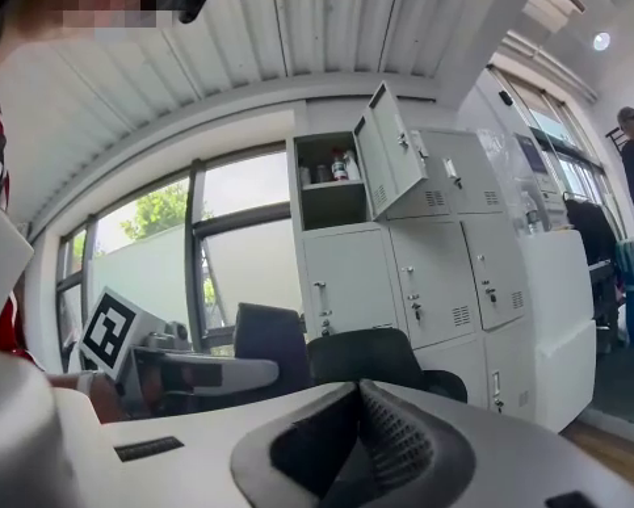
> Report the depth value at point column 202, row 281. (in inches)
59.5 in
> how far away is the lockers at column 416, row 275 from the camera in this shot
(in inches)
24.2 in
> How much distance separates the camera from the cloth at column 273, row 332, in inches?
7.3 in
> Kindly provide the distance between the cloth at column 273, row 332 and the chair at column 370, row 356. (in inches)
14.2 in
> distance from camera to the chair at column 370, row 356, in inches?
17.5 in
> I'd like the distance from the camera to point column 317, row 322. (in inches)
24.0 in
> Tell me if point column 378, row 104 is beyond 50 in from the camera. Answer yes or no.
No
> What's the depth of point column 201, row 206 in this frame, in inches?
67.0 in
